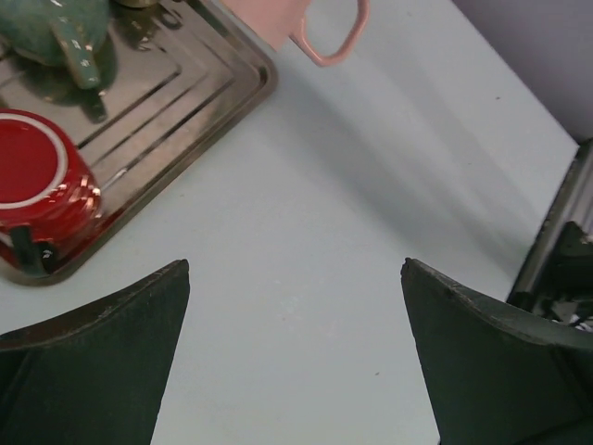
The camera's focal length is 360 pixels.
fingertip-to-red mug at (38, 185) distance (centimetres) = 20.9
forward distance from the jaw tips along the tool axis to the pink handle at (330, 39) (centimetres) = 42.3
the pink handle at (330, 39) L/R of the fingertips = right
